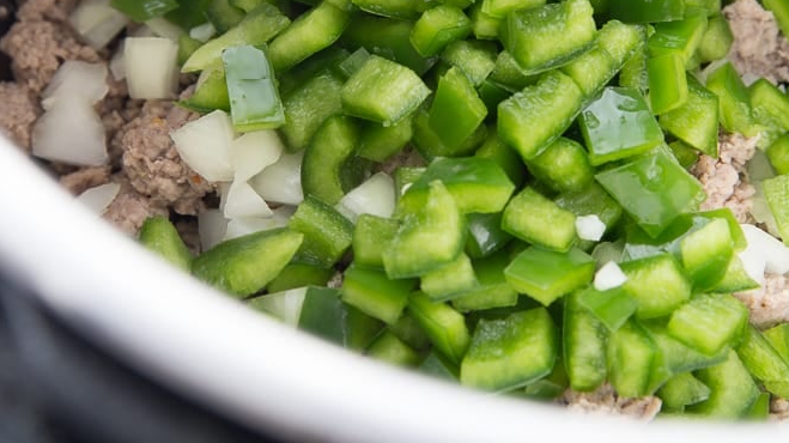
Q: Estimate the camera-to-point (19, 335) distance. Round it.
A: Around 10 in.
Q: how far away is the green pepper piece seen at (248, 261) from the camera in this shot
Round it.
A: Around 12 in.
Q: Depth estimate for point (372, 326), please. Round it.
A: Around 12 in.
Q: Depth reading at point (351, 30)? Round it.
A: Around 13 in.
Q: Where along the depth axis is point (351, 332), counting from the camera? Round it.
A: Around 12 in.
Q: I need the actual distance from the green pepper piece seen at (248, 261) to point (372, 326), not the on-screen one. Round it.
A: Around 1 in.
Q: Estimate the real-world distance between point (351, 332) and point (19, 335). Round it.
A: Around 3 in.
